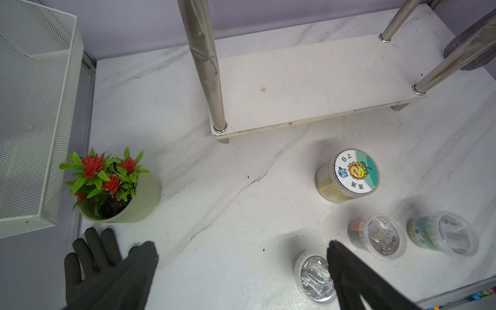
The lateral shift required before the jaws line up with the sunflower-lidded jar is 7.2 inches to the right.
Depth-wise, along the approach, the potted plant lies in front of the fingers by 6.2 inches.
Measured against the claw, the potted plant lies left.
